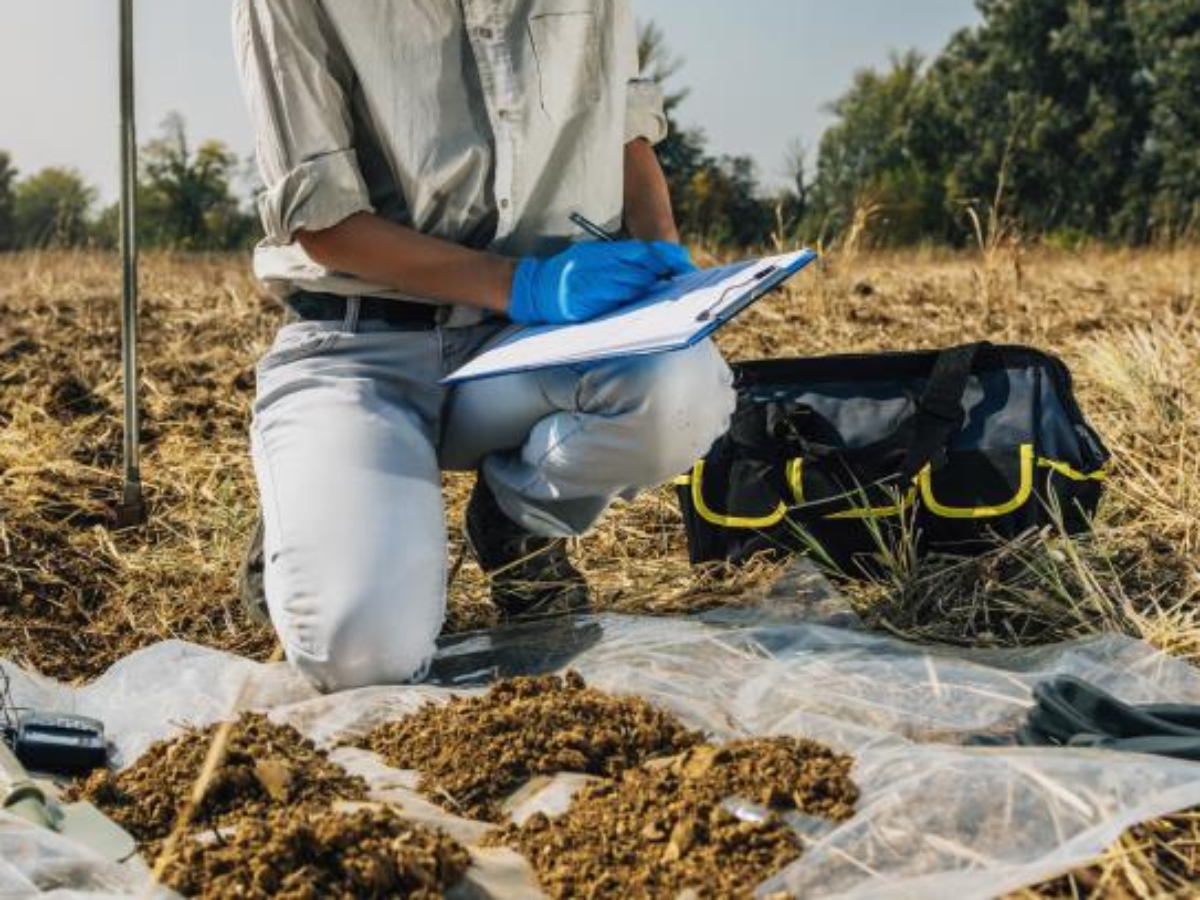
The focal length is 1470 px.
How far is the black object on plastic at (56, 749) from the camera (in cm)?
196.7
